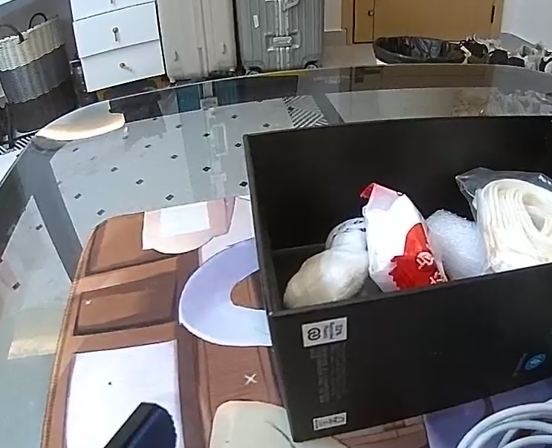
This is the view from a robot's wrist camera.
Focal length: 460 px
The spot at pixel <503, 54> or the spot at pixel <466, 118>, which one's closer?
The spot at pixel <466, 118>
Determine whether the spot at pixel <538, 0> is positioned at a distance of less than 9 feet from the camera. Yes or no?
Yes
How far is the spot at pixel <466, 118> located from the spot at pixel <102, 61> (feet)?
5.9 feet
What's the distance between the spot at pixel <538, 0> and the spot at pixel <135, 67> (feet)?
6.5 feet
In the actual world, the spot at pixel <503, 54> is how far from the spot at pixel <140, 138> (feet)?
6.0 feet
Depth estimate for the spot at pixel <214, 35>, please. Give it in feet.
5.6 feet
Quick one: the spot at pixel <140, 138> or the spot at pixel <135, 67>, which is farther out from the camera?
The spot at pixel <135, 67>
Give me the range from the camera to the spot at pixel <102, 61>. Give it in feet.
5.6 feet
